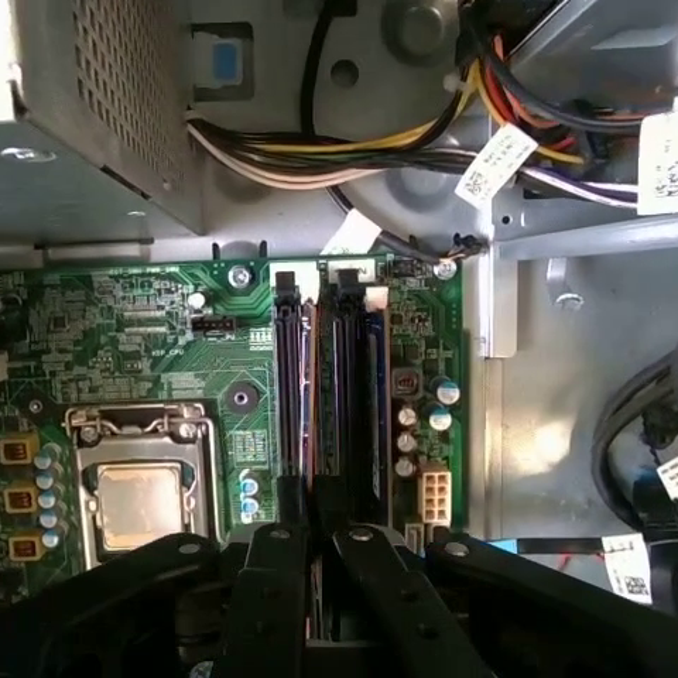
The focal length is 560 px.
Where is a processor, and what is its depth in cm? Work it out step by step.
Pixel: (141, 506)
Edges: (98, 508), (181, 505)
Apparent span = √((181 − 98)² + (508 − 505)²) = 83 px
Real span ≈ 3.0 cm
Distance = focal length × real span / apparent span = 560 × 3.0 / 83 = 20.2 cm
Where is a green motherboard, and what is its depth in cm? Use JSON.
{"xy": [140, 341], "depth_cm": 19.9}
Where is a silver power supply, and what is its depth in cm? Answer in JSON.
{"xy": [27, 141], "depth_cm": 6.2}
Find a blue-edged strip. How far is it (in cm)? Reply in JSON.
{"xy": [375, 373], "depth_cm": 18.2}
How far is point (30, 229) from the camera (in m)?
0.155
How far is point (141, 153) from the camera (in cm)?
10.7
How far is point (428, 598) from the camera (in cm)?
8.9
